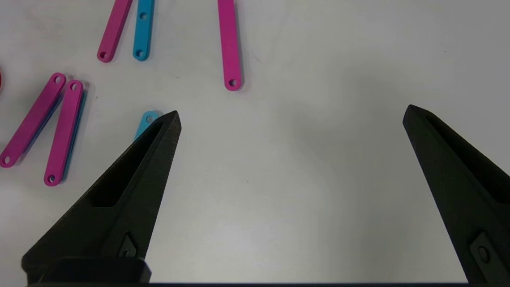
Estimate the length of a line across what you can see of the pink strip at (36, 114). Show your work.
Actual size ≈ 12.9 cm
Endpoints: (3, 167), (63, 74)
Size in pixels = √((63 − 3)² + (167 − 74)²) = 111 px
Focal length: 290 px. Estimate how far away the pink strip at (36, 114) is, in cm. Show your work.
Depth = focal length × actual size ÷ size in pixels = 290 × 12.9 ÷ 111 = 33.7 cm
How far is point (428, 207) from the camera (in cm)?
31.4
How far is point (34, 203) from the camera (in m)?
0.35
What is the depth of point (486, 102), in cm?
33.1
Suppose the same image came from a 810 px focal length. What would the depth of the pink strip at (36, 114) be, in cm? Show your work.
Depth = focal length × actual size ÷ size in pixels = 810 × 12.9 ÷ 111 = 94.1 cm
